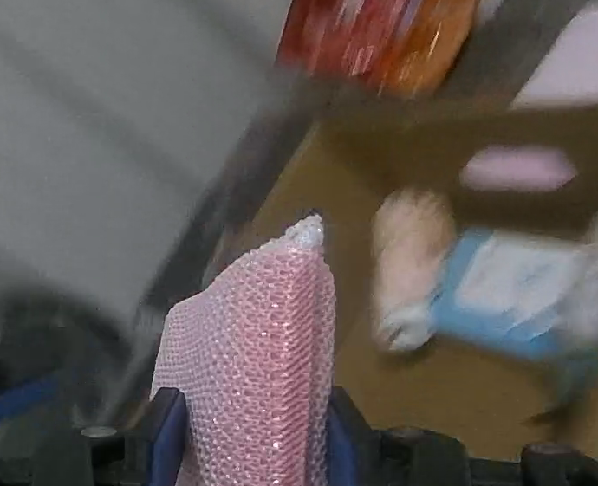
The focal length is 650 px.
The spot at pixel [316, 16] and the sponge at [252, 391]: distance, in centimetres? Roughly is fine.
140
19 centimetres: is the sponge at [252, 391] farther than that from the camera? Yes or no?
No.
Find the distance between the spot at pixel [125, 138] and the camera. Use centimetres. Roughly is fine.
142
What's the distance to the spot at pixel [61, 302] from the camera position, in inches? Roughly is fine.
54
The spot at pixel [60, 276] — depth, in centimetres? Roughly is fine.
136
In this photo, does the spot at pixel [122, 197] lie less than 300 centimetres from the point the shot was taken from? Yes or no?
Yes.
